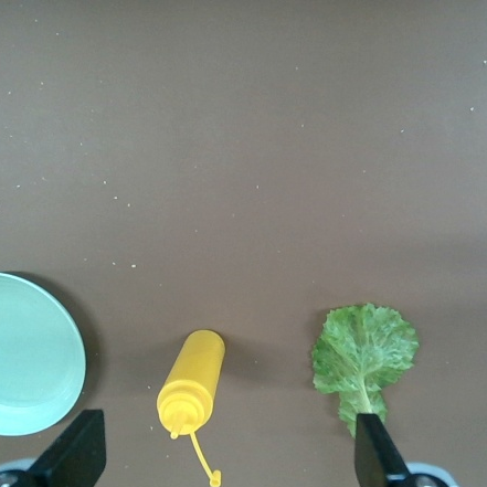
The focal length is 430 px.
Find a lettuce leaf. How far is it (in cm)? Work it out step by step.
Location: (366, 347)
Edges: (314, 343), (392, 382)
Size in the image = √((392 - 314)² + (382 - 343)²) = 87 px
Physical size ≈ 10.0 cm
Depth = focal length · physical size / size in the image = 430 · 10.0 / 87 = 49.4 cm
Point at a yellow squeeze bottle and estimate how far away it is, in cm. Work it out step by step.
Location: (187, 394)
Edges: (157, 407), (212, 409)
Size in the image = √((212 - 157)² + (409 - 407)²) = 55 px
Physical size ≈ 4.6 cm
Depth = focal length · physical size / size in the image = 430 · 4.6 / 55 = 36.0 cm
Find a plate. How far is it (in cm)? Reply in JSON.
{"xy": [0, 352], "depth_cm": 50.3}
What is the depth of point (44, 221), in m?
0.474
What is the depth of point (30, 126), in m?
0.454
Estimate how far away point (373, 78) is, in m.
0.433
